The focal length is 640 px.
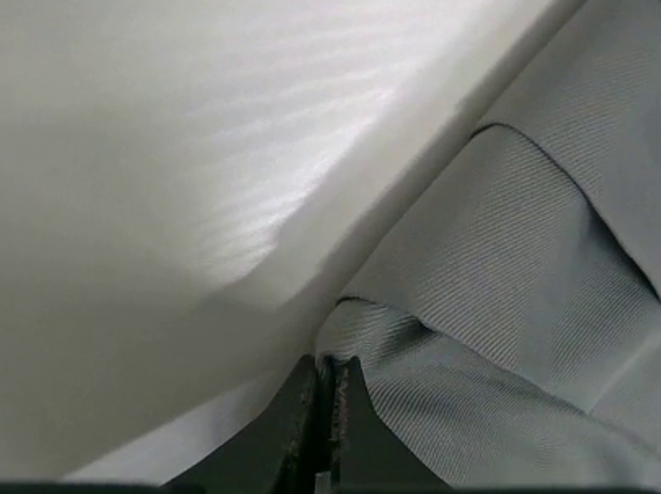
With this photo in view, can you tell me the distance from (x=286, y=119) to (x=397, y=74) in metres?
0.03

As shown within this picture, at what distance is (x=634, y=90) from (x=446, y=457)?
0.11m

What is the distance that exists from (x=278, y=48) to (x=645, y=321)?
0.14m

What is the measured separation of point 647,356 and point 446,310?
0.10 m

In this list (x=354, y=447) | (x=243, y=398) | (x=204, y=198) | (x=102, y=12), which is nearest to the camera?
(x=354, y=447)

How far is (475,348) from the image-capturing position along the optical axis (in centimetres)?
14.7

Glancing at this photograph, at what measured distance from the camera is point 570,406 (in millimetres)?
185

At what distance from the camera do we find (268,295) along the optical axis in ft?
0.48

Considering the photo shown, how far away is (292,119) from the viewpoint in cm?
13.7

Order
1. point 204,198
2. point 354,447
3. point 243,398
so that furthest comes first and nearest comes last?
point 243,398, point 204,198, point 354,447

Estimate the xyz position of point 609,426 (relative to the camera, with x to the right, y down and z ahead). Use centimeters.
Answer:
(9.3, 6.0, 20.5)

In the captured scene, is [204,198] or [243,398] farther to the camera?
[243,398]

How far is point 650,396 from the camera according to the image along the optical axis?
0.714 ft

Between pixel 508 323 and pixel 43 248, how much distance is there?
102mm

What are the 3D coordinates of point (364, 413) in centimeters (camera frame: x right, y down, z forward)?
(0.6, 2.8, 10.5)

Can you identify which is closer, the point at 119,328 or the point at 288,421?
the point at 288,421

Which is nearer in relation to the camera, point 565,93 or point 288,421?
point 288,421

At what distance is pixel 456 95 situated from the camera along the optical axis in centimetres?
16.1

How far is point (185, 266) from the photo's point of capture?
5.22 inches

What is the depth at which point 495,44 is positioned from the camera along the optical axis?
163mm

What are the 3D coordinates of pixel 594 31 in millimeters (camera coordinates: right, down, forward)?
(68, -55, 166)

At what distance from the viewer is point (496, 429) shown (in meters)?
0.17

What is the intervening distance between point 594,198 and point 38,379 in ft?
0.44
